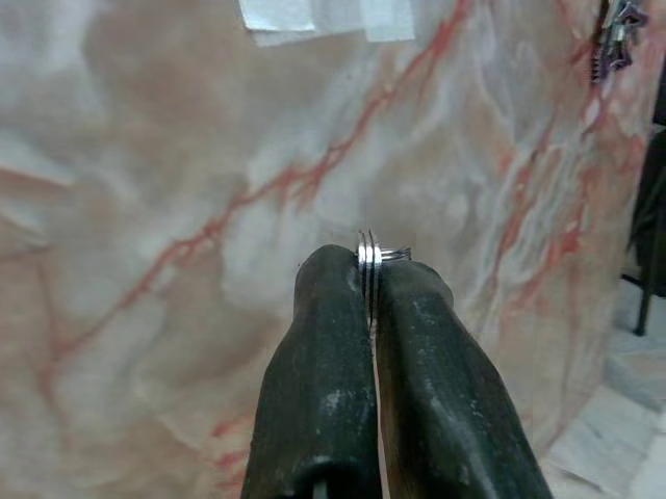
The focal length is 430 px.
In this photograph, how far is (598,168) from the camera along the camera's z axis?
44.0 cm

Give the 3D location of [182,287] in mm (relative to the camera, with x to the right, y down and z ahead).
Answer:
(-67, 19, 187)

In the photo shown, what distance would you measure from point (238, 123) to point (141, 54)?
0.044 m

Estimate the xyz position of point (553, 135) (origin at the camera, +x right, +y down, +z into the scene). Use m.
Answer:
(0.186, -0.093, 0.355)

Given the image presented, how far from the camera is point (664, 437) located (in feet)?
2.845

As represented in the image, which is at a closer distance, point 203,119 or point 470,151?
point 203,119

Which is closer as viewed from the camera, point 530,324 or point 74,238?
point 74,238

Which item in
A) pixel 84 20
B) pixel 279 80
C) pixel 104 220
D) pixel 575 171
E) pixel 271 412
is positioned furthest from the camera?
pixel 575 171

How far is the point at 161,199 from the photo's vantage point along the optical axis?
0.557ft

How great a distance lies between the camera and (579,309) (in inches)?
20.99

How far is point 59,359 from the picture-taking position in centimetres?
16.4

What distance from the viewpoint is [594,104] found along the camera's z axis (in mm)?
389

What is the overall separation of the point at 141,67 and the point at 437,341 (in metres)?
0.145

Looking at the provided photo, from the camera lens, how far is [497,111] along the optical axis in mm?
294

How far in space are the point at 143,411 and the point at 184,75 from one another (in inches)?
5.84

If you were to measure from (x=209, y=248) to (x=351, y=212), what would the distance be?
8.2cm

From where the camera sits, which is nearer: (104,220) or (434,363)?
(434,363)

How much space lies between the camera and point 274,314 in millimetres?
223

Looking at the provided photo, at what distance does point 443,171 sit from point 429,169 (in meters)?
0.015

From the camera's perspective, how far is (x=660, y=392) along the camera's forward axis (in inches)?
37.26

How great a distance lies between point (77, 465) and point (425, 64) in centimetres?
26.2

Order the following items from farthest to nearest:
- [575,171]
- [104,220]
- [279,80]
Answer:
1. [575,171]
2. [279,80]
3. [104,220]

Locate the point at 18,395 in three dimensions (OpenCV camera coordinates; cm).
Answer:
(-11.9, 5.7, 15.9)
